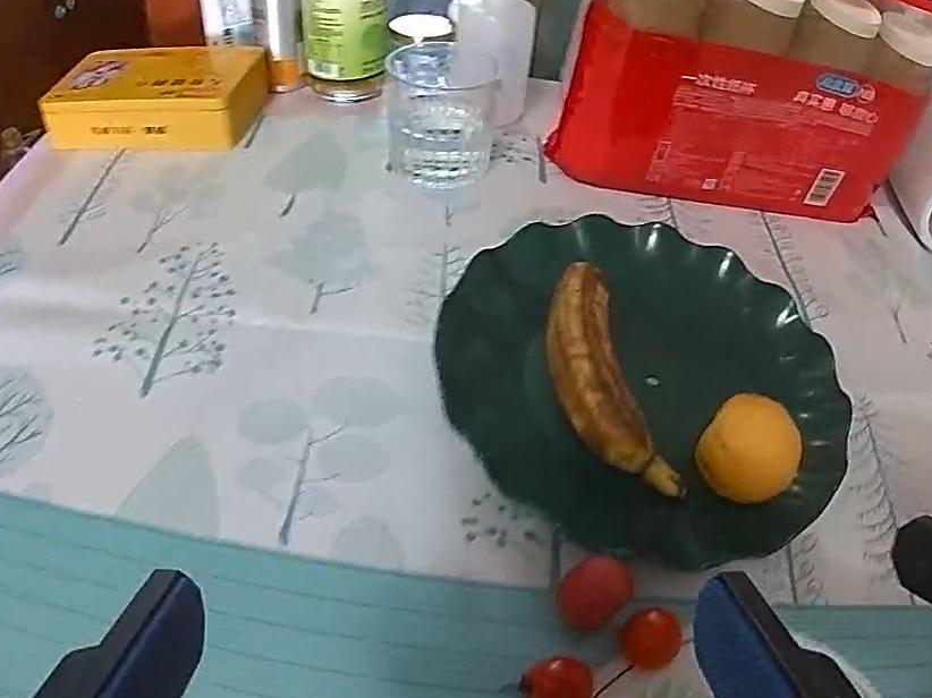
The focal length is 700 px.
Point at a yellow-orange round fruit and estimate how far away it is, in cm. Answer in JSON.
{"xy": [748, 447], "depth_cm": 31.0}
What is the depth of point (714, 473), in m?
0.32
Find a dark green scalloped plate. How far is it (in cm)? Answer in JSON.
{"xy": [502, 305], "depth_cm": 40.2}
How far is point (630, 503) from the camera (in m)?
0.33
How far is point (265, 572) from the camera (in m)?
0.31
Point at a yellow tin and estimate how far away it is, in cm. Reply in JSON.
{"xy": [155, 96], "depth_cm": 48.3}
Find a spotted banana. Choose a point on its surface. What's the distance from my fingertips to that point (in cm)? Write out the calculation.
Where the fingertips would meet: at (439, 575), depth: about 13.1 cm
Spotted banana: at (591, 379), depth: about 33.7 cm
Forward = object depth - fingertip depth = 33.7 - 13.1 = 20.6 cm
Right of the fingertips: about 7.4 cm
Down from the fingertips: about -4.2 cm
Straight-line distance = sqrt(forward^2 + right^2 + down^2) = sqrt(20.6^2 + 7.4^2 + (-4.2)^2) = 22.3 cm
